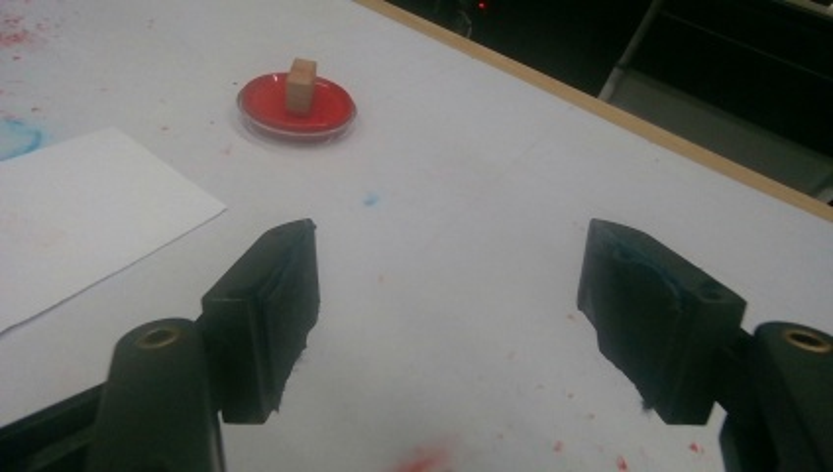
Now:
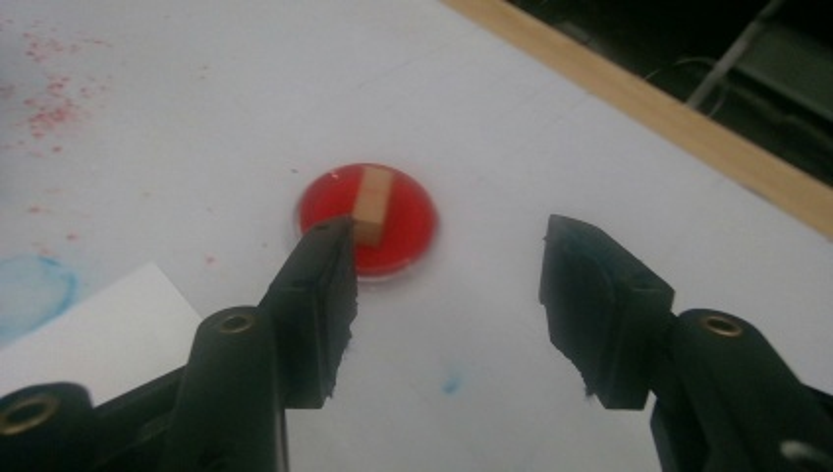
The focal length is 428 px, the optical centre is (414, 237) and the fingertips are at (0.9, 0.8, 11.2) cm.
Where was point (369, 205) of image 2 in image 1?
[299, 76]
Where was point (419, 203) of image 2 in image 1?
[340, 95]
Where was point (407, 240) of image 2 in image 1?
[331, 116]
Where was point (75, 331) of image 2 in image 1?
[44, 162]
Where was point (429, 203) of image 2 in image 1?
[348, 97]
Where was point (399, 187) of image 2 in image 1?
[323, 86]
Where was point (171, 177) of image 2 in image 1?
[126, 81]
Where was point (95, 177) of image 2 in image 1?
[55, 77]
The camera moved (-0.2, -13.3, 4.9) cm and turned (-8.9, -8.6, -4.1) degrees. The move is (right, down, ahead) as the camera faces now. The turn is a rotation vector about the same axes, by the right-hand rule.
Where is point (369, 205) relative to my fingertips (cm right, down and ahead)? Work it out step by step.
Same point in image 1: (299, 76)
Lens distortion: small
Without the rotation = (299, 76) rotated by (8.9, 8.6, 4.1) degrees = (374, -6)
Parallax in y = -6 − 205 = -211 px
Pixels from centre = -6 − 237 = -243 px
Depth = (focal length × move down − pixels from centre × move ahead) ÷ parallax = (428 × (-13.3) − (-243) × 4.9) ÷ (-211) = (-5692.4 − (-1190.7)) ÷ (-211) = -4501.7 ÷ (-211) = 21.3 cm
Right of the camera = (x − centre x) × depth ÷ focal length = (369 − 414) × 21.3 ÷ 428 = -2.2 cm
Down from the camera = (y − centre y) × depth ÷ focal length = (205 − 237) × 21.3 ÷ 428 = -1.6 cm
Offset = (right, down, depth) − fingertips = (-2.2, -1.6, 21.3) − (0.9, 0.8, 11.2) = (-3.1, -2.4, 10.1) cm
Between the fingers? no
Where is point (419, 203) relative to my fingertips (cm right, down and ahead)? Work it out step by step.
Same point in image 1: (340, 95)
Lens distortion: small
Without the rotation = (340, 95) rotated by (8.9, 8.6, 4.1) degrees = (416, 16)
Parallax in y = 16 − 203 = -187 px
Pixels from centre = 16 − 237 = -221 px
Depth = (focal length × move down − pixels from centre × move ahead) ÷ parallax = (428 × (-13.3) − (-221) × 4.9) ÷ (-187) = (-5692.4 − (-1082.9)) ÷ (-187) = -4609.5 ÷ (-187) = 24.6 cm
Right of the camera = (x − centre x) × depth ÷ focal length = (419 − 414) × 24.6 ÷ 428 = 0.3 cm
Down from the camera = (y − centre y) × depth ÷ focal length = (203 − 237) × 24.6 ÷ 428 = -2.0 cm
Offset = (right, down, depth) − fingertips = (0.3, -2.0, 24.6) − (0.9, 0.8, 11.2) = (-0.6, -2.8, 13.4) cm
Between the fingers? no
